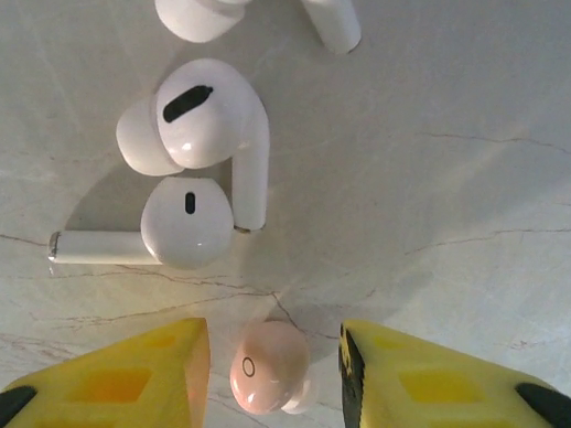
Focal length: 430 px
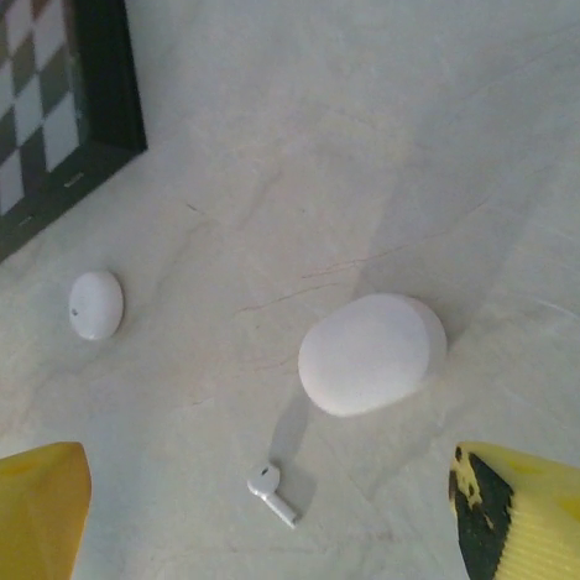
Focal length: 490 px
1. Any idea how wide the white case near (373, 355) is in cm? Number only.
4.1
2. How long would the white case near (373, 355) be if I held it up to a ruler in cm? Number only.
6.1
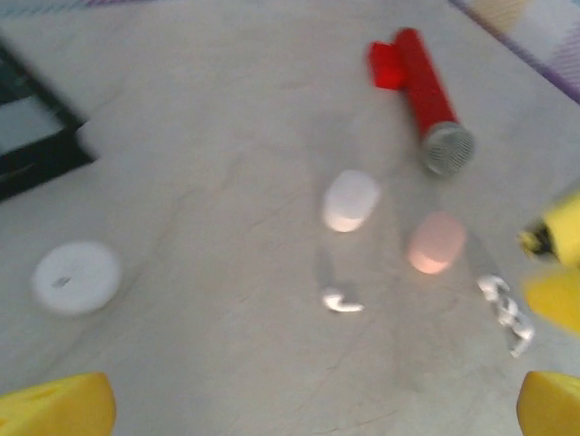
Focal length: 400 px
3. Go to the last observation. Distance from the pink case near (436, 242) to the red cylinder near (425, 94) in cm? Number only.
19.5
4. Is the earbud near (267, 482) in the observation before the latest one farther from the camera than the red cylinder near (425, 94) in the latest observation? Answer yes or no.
no
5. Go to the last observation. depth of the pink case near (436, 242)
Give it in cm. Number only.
33.4
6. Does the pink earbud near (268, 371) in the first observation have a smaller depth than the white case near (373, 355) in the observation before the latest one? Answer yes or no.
yes
